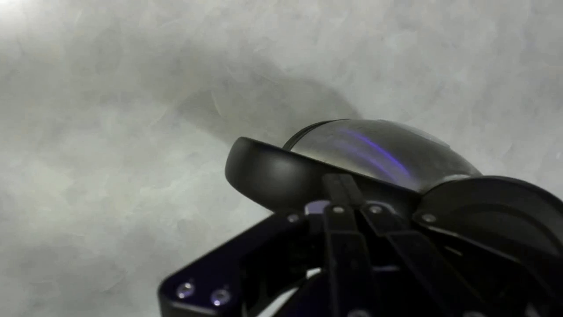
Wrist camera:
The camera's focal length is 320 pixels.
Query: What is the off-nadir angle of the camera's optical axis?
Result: around 12°
